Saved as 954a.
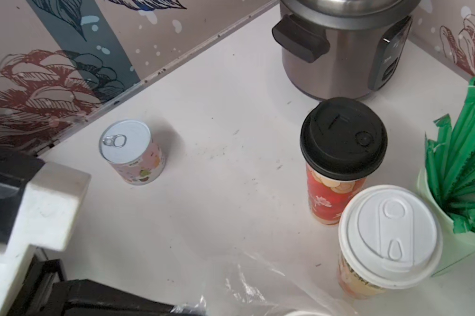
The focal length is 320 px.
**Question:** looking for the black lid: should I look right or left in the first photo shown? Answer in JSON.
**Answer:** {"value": "right"}

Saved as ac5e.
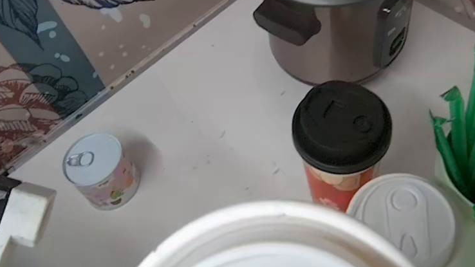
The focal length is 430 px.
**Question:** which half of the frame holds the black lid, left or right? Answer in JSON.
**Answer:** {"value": "right"}

